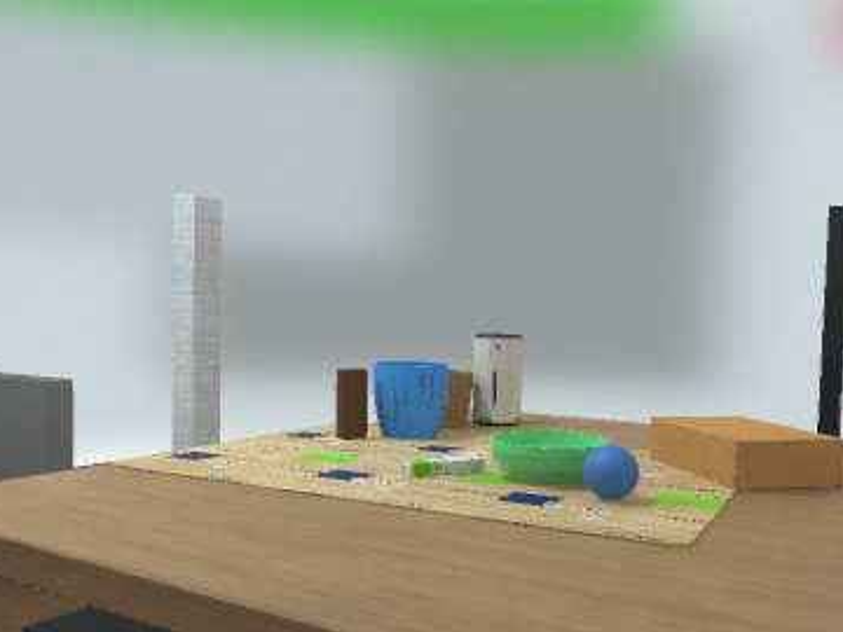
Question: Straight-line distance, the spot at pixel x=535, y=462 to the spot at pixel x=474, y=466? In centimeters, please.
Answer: 8.3

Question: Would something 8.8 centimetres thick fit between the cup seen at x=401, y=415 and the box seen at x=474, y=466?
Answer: Yes

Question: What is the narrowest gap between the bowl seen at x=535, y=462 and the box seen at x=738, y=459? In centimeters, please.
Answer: 9.0

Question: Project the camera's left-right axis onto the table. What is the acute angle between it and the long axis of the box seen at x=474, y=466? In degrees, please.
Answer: 27

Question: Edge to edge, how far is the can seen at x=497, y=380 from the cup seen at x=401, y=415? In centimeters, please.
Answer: 11.0

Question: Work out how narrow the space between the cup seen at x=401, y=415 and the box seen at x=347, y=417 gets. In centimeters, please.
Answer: 1.2

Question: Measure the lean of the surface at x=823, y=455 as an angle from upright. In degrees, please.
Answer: 0

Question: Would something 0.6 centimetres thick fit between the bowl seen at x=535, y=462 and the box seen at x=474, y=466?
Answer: Yes

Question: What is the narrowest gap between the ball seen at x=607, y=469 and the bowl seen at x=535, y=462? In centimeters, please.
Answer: 1.8

